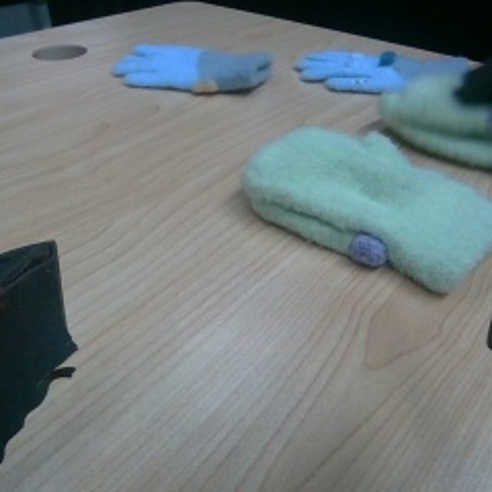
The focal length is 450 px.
Which is further into the scene, the plain green mitten at pixel (333, 185) or the pale blue fleece glove at pixel (351, 72)? Return JSON.
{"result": "pale blue fleece glove"}
What's the span of the plain green mitten at pixel (333, 185) along its longest direction? Use centimeters. Return JSON.
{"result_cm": 10.6}
